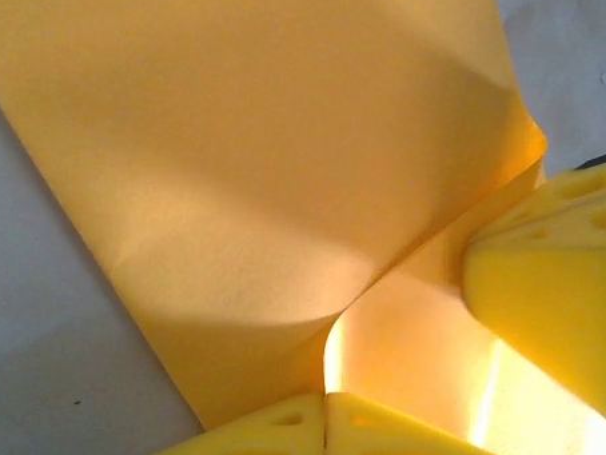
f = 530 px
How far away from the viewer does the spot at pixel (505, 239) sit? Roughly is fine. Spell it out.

Ten centimetres.

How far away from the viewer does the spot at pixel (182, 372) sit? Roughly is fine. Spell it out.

Eight centimetres.

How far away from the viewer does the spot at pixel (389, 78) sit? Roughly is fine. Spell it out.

Nine centimetres.

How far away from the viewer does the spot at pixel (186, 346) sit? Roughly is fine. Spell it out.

Eight centimetres.

